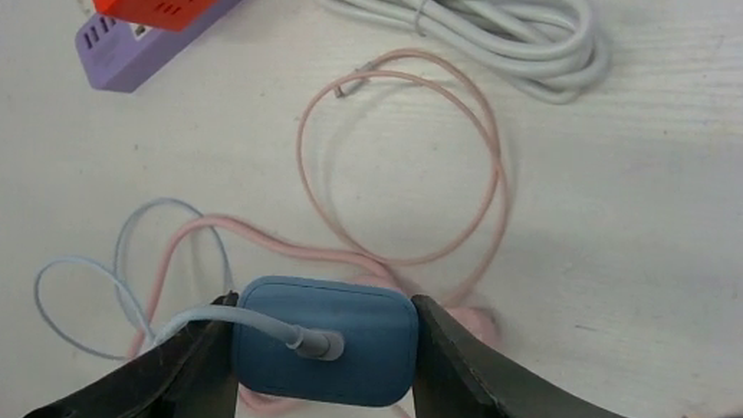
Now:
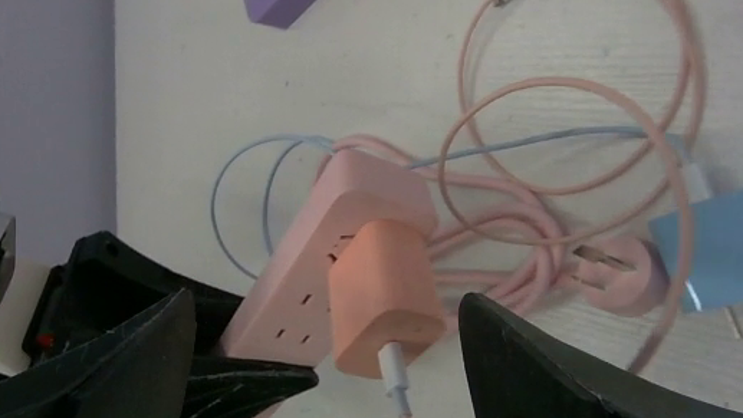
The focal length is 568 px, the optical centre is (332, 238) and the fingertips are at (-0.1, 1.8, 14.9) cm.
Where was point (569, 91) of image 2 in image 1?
[407, 179]
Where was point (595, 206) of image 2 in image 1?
[434, 277]
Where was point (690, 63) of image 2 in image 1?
[498, 167]
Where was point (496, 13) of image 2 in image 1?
[338, 104]
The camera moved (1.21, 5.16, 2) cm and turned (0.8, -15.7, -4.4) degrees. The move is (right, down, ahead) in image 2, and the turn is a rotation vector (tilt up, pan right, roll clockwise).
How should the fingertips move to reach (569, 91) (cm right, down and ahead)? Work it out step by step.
Match in image 1: (407, 179)
Lens distortion: small
Corrected for the turn = (407, 179) rotated by (-0.8, 15.7, 4.4) degrees = (580, 195)
Shift in y = 195 - 91 = 104 px
Pixels from centre = 195 - 238 = -43 px
Depth = (focal length × move down - pixels from centre × move ahead) / shift = (568 × 5.16 - (-43) × 2) / 104 = (2930.88 - (-86)) / 104 = 3016.88 / 104 = 29.0 cm
Right of the camera ≈ 12.3 cm
Down from the camera ≈ -7.6 cm
From the fingertips = (right, down, depth) - fingertips = (12.3, -7.6, 29.0) - (-0.1, 1.8, 14.9) = (12.4, -9.4, 14.1) cm
Between the fingers? no
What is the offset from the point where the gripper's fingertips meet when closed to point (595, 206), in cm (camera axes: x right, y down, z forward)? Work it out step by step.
Match in image 1: (434, 277)
Lens distortion: small
Corrected for the turn = (434, 277) rotated by (-0.8, 15.7, 4.4) degrees = (604, 304)
Shift in y = 304 - 206 = 98 px
Pixels from centre = 304 - 238 = 66 px
Depth = (focal length × move down - pixels from centre × move ahead) / shift = (568 × 5.16 - 66 × 2) / 98 = (2930.88 - 132) / 98 = 2798.88 / 98 = 28.6 cm
Right of the camera ≈ 13.4 cm
Down from the camera ≈ -1.7 cm
From the fingertips = (right, down, depth) - fingertips = (13.4, -1.7, 28.6) - (-0.1, 1.8, 14.9) = (13.5, -3.5, 13.7) cm
Between the fingers? no
